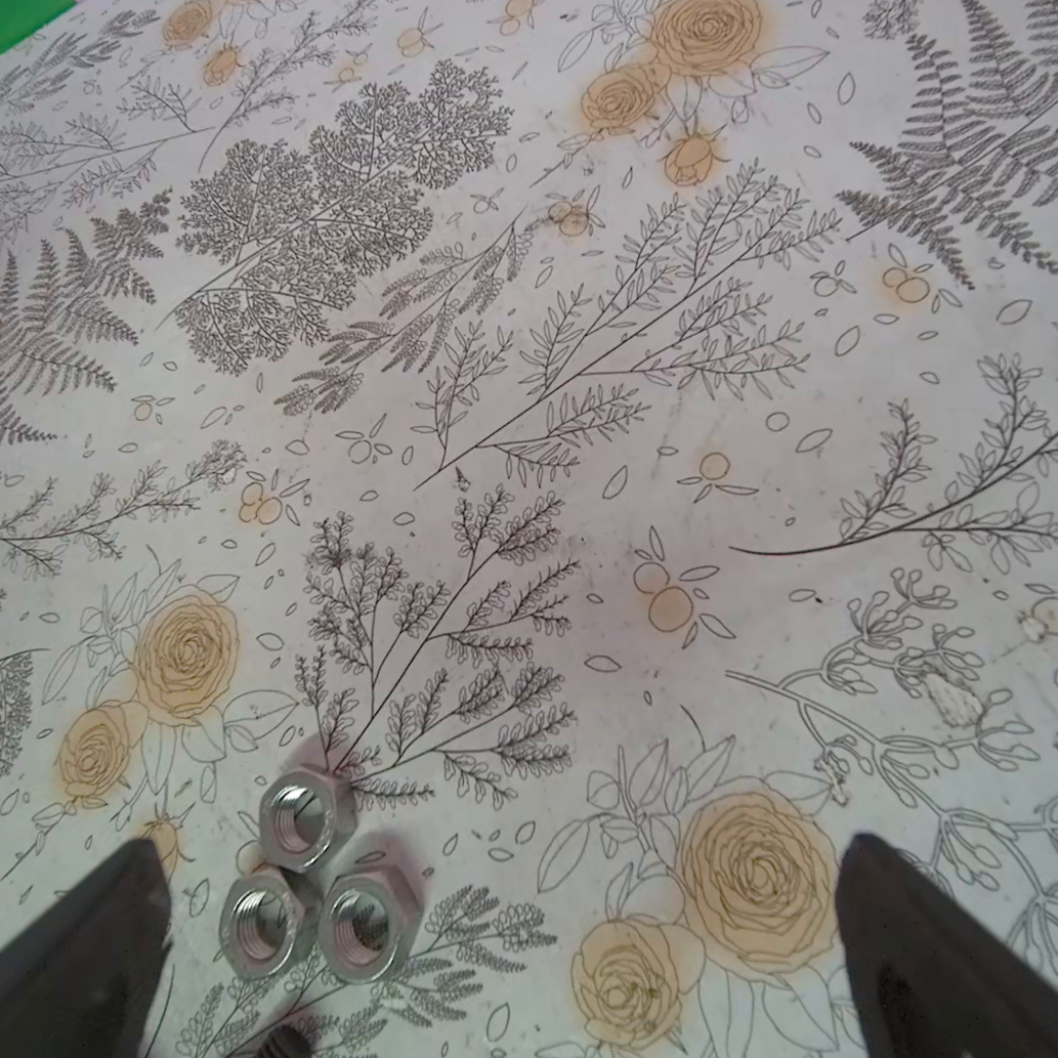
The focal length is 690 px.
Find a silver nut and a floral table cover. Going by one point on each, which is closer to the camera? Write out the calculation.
Silver nut: at (374, 910), depth ≈ 19.2 cm
Floral table cover: at (688, 377), depth ≈ 22.0 cm
Depths: 19.2 < 22.0
Closer: silver nut
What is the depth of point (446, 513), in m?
0.225
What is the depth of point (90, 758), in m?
0.229
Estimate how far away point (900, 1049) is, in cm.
8.2
